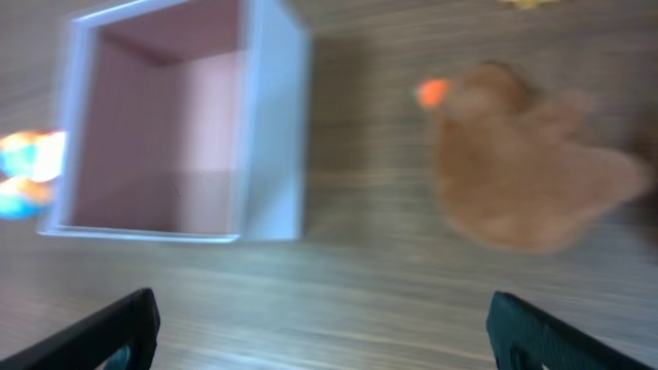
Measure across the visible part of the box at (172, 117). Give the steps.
Actual size ≈ 21.5 cm
Edge pixels: (62, 113), (305, 124)
Apparent size = √((305 - 62)² + (124 - 113)²) = 243 px
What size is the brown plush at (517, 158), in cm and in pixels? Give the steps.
Actual size ≈ 10.3 cm
Edge pixels: (450, 83), (583, 232)
Apparent size = √((583 - 450)² + (232 - 83)²) = 200 px
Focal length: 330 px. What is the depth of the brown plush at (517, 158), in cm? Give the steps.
Distance = focal length · actual size / apparent size = 330 · 10.3 / 200 = 17.0 cm
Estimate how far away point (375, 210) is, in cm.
26.9
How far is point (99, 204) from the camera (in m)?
0.311
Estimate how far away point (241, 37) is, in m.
0.314
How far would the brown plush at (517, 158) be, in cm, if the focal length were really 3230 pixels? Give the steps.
Distance = focal length · actual size / apparent size = 3230 · 10.3 / 200 = 166.3 cm
